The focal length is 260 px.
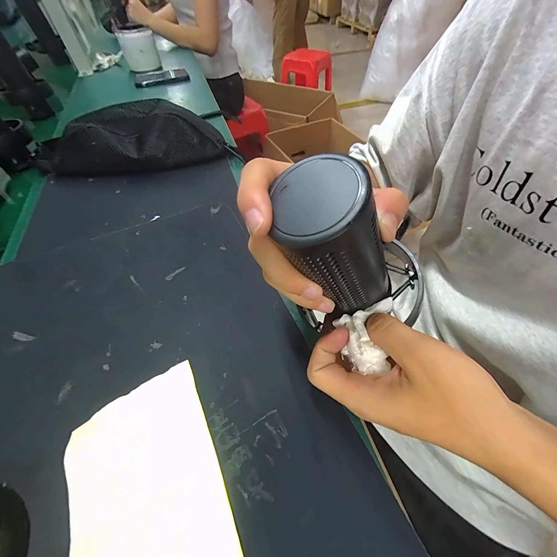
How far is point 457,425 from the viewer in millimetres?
135

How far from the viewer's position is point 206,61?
102.6 centimetres

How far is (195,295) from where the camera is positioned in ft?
0.93

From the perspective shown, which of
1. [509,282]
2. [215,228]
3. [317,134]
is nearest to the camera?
[509,282]

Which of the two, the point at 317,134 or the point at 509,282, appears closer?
the point at 509,282

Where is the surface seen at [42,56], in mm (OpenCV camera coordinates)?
(-816, -769, 899)

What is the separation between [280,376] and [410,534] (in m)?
0.13

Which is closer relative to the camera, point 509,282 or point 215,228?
point 509,282

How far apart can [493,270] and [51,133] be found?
0.98 meters

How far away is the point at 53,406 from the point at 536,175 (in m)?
0.41

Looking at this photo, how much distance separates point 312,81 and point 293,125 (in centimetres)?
102.2

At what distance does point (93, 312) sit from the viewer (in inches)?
11.09

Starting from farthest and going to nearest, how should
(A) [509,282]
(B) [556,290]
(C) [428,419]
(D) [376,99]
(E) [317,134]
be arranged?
1. (D) [376,99]
2. (E) [317,134]
3. (A) [509,282]
4. (B) [556,290]
5. (C) [428,419]

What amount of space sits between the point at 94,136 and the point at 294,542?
57.5cm

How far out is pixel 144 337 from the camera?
25.6 centimetres

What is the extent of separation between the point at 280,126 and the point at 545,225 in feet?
4.74

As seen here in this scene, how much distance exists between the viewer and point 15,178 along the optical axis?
495mm

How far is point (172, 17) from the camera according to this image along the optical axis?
972mm

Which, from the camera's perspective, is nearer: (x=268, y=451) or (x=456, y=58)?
(x=268, y=451)

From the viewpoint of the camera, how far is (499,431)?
0.424 feet

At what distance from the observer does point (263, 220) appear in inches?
4.65

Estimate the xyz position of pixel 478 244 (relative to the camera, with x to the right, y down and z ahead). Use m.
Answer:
(0.186, -0.032, 0.242)

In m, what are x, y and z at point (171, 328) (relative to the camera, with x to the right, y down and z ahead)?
(-0.108, 0.050, 0.261)
